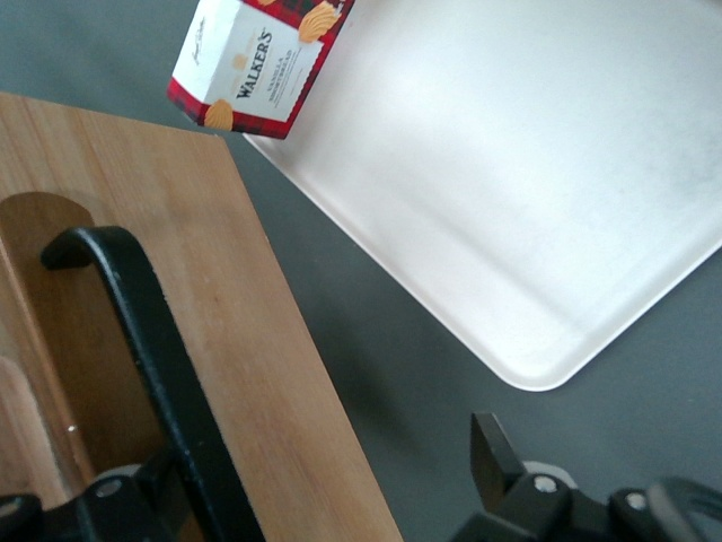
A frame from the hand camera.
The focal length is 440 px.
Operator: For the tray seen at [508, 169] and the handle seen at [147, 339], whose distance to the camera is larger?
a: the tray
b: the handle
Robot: a
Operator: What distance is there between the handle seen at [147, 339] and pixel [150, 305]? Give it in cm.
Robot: 1.0 cm.
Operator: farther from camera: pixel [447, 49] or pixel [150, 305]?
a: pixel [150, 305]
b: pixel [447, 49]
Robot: b
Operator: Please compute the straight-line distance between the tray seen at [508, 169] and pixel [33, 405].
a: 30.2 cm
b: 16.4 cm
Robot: a
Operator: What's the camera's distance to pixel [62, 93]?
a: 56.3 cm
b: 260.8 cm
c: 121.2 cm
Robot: a
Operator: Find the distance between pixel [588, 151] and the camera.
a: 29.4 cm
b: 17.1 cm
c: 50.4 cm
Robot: a
